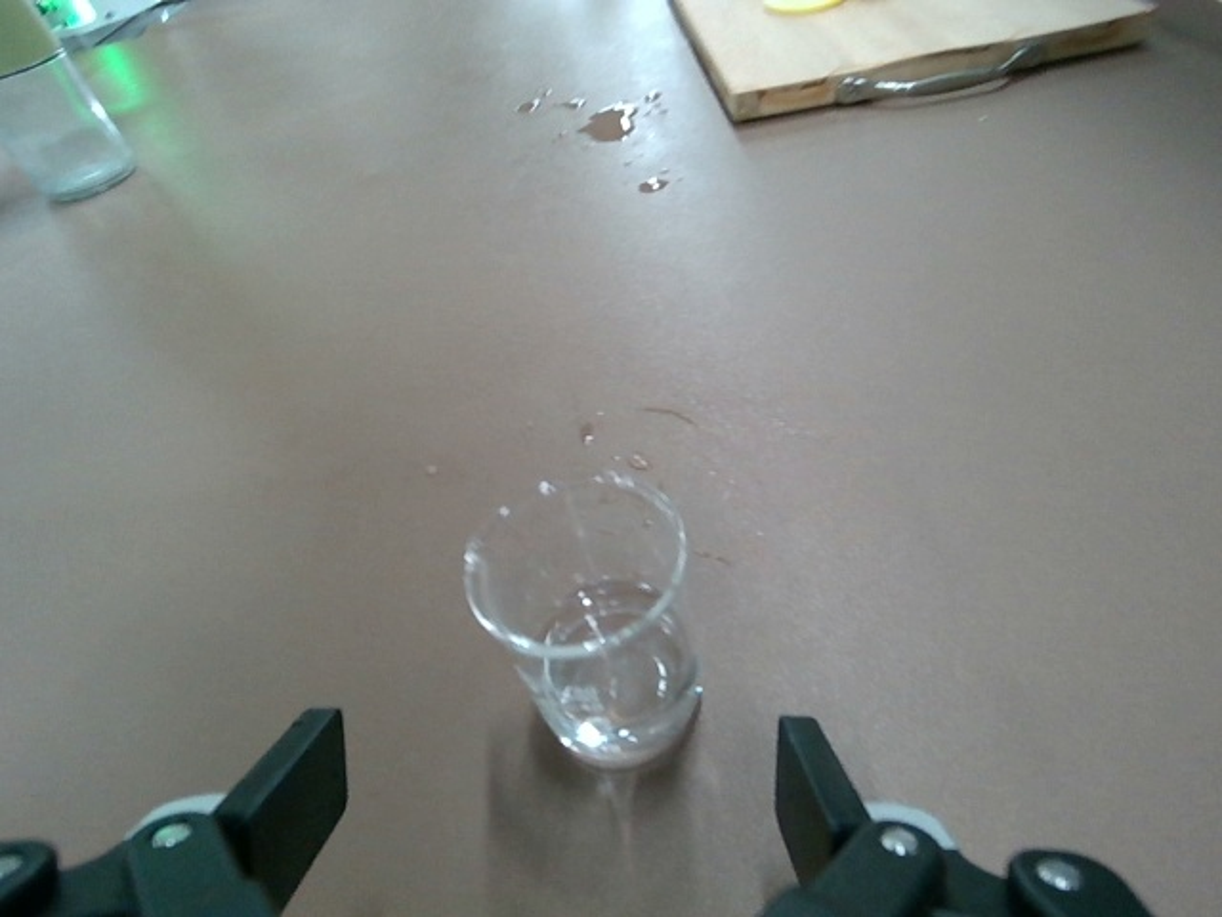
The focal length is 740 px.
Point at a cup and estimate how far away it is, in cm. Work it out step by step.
Position in the image: (575, 568)
Opposite edges: (520, 672), (687, 561)
Size in pixels = √((687 - 520)² + (672 - 561)²) = 201 px
Actual size ≈ 5.8 cm
Distance = focal length · actual size / size in pixels = 740 · 5.8 / 201 = 21.4 cm
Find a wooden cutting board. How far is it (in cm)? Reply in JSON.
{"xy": [770, 62], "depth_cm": 44.9}
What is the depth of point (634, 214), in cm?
38.0
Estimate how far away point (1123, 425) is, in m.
0.231
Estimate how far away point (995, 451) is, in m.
0.232
